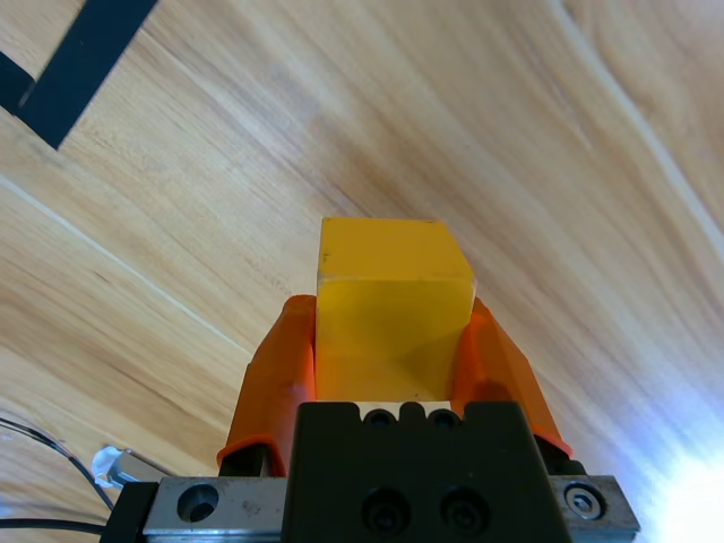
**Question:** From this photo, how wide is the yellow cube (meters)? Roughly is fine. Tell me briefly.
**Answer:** It's about 0.04 m across.

